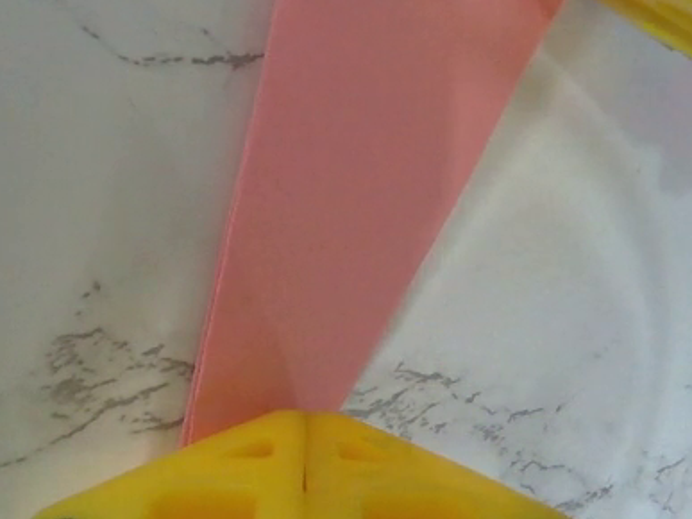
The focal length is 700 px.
the paper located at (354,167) up/down from approach axis (gripper frame) (millimeters): up 34
jaw tips to the paper forward along the tool axis (millimeters): 18
lateral correction for the paper (millimeters): right 6
